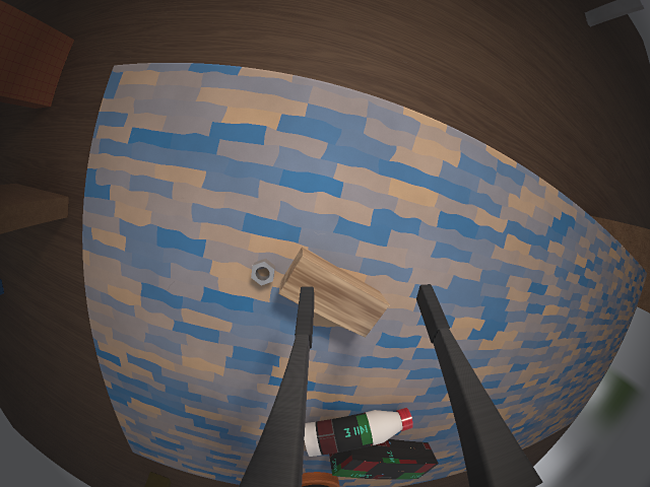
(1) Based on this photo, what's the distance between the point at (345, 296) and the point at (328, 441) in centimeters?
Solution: roughly 18.8cm
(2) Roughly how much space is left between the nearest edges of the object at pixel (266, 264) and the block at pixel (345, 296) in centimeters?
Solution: roughly 0.7cm
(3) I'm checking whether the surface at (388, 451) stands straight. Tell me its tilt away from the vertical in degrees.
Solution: roughly 0 degrees
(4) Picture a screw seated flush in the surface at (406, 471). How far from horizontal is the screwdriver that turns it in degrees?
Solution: roughly 90 degrees
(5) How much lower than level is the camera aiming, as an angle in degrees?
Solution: roughly 76 degrees
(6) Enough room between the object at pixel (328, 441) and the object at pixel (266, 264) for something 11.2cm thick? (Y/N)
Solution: Y
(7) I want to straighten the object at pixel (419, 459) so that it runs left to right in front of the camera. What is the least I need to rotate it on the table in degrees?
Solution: roughly 30 degrees
